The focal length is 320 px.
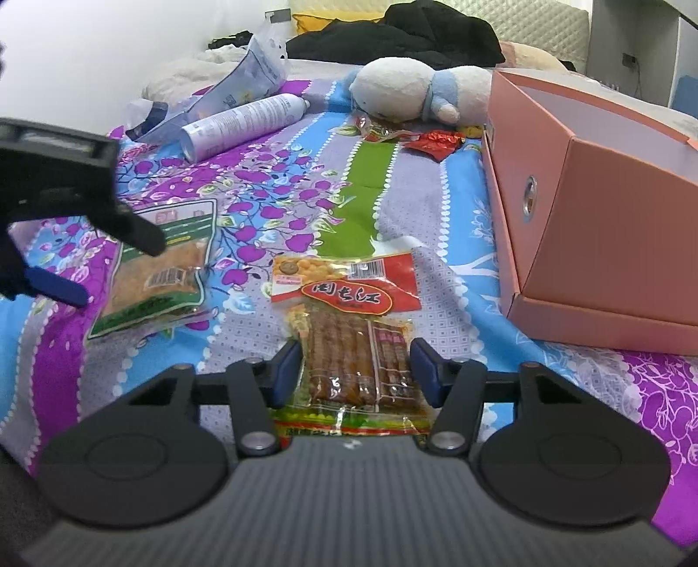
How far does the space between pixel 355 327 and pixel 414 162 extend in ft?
0.82

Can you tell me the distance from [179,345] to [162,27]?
1756 mm

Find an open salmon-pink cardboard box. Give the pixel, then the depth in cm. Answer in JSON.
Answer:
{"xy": [610, 209], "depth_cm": 11.1}

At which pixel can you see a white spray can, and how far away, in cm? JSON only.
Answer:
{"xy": [241, 119], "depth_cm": 41.5}

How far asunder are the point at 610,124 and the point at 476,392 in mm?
441

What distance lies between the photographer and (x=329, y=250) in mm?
236

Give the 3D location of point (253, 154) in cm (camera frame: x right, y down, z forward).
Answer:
(-13.3, -15.4, 39.6)

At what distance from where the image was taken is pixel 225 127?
401mm

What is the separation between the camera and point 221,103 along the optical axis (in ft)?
1.35

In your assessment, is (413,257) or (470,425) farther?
(413,257)

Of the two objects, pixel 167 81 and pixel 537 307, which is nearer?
pixel 537 307

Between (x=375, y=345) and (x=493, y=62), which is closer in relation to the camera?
(x=375, y=345)

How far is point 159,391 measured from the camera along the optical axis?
0.07 metres

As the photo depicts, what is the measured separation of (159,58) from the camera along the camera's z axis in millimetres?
1135

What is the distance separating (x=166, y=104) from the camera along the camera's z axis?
0.42m

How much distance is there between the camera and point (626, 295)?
13.2 cm

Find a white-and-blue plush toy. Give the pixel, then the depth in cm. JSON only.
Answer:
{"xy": [415, 89], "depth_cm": 40.4}

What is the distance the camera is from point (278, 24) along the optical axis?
62.87 inches

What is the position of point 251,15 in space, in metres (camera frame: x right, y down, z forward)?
(-0.676, -1.676, 1.557)

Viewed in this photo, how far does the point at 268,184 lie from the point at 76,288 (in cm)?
22.5
